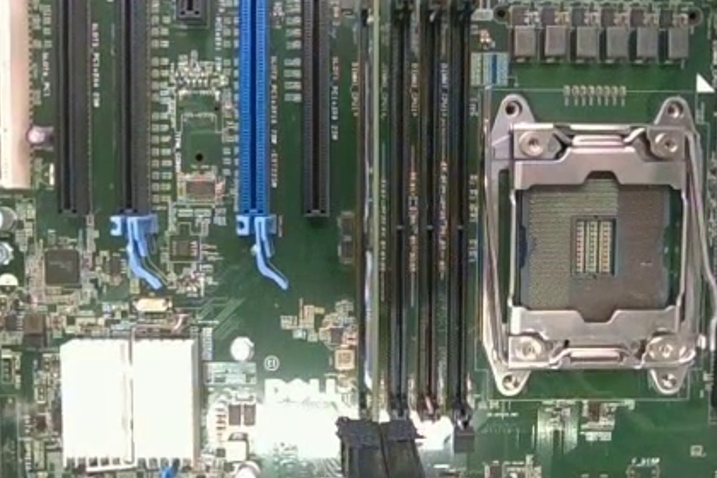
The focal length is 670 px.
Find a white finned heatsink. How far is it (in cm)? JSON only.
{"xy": [130, 393], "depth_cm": 22.4}
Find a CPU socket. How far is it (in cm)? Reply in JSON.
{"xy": [596, 267], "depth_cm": 23.0}
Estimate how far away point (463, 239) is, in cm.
22.9
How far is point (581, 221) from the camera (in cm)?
22.9
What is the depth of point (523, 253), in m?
0.229
